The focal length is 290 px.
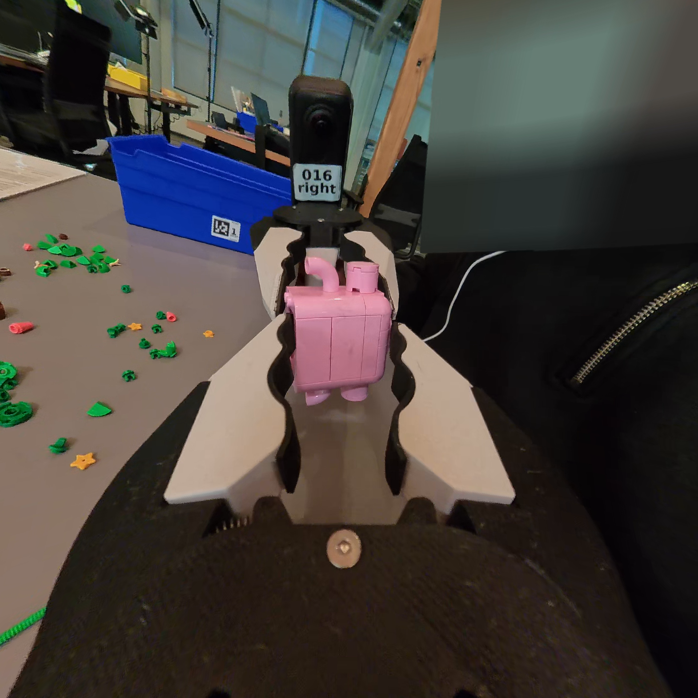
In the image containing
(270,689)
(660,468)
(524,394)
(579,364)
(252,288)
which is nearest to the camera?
(270,689)

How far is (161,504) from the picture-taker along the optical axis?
60mm

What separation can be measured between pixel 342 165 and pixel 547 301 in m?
0.194

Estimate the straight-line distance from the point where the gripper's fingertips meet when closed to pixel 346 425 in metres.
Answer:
0.129

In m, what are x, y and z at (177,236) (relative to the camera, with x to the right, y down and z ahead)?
(-0.263, -0.173, 0.449)

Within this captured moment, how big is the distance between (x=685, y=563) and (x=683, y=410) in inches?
2.92

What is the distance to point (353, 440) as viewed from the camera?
0.243 metres

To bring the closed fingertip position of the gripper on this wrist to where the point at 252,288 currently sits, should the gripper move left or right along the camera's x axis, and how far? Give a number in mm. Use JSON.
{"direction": "left", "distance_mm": 131}

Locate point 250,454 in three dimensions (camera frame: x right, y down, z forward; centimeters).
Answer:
(-2.4, 2.5, 7.0)

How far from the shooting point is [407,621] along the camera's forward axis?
0.042 m

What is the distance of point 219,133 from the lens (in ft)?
4.581

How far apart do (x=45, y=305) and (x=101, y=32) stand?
227.7 centimetres

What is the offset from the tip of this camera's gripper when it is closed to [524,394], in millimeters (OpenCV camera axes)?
(136, 50, 75)

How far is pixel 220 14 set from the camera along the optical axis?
489.2 cm

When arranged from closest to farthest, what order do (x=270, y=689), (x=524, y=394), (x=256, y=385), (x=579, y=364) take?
(x=270, y=689), (x=256, y=385), (x=579, y=364), (x=524, y=394)

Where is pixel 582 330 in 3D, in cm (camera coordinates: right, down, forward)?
(16.3, -1.3, 20.4)

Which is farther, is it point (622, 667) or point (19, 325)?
point (19, 325)

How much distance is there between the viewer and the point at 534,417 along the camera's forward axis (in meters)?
0.220

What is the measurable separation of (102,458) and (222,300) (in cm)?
21.3

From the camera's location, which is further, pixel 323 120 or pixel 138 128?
pixel 138 128

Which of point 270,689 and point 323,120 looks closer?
point 270,689

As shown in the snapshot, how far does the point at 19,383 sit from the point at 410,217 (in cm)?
204.1

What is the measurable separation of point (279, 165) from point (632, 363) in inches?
68.23

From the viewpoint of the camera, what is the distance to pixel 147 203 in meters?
0.413

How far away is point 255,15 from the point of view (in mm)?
4937

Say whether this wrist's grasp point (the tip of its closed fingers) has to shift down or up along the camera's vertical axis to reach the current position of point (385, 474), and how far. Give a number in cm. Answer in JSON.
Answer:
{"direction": "down", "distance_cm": 10.7}

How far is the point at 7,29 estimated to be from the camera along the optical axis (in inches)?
101.83
